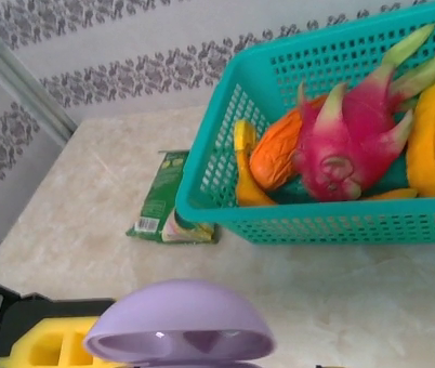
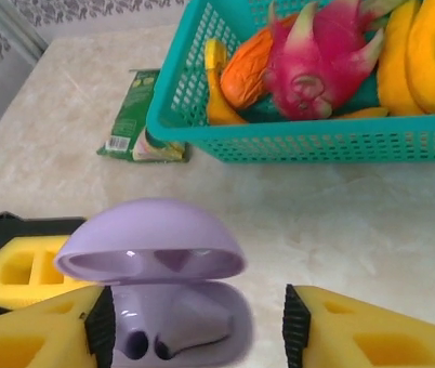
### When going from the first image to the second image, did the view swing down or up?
down

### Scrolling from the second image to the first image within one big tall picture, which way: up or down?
up

